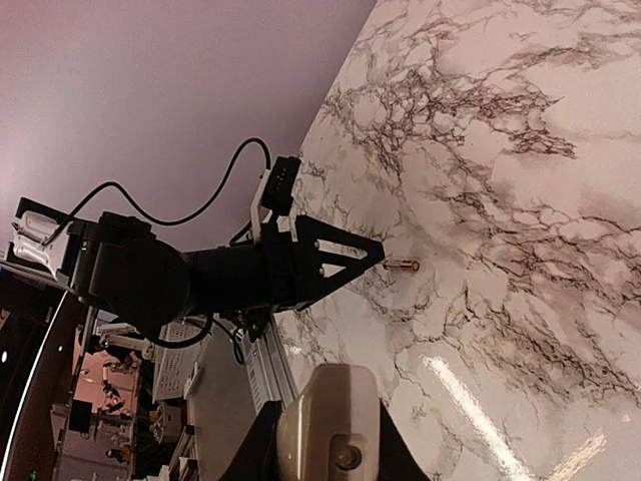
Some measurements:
which one closer to camera, point column 399, row 205 or point column 136, row 279?
=> Between point column 399, row 205 and point column 136, row 279, the one more in the foreground is point column 136, row 279.
How far back from the lens is point column 569, row 268, in centimetres?
=> From the lens, point column 569, row 268 is about 18.3 centimetres away.
Point column 514, row 210 is how far from point column 45, row 220, in centimetres?
=> The real-world distance between point column 45, row 220 and point column 514, row 210 is approximately 47.8 centimetres.
Seen from the camera, which is farther off, point column 45, row 220 or point column 261, row 41?
=> Comparing how far point column 45, row 220 and point column 261, row 41 are from the camera, the farther is point column 261, row 41.
What's the spatial distance between point column 399, row 205 and point column 31, row 348, in centimetres?
=> Measured point to point, point column 399, row 205 and point column 31, row 348 are 565.5 centimetres apart.
Please compute the straight-line distance between point column 261, row 41 and point column 569, row 268. Use centimetres.
=> Going straight from point column 261, row 41 to point column 569, row 268 covers 67.9 centimetres.
Please tell me the depth of point column 514, row 210 as seen from the camera. Use centimetres.
=> Point column 514, row 210 is at a depth of 23.6 centimetres.
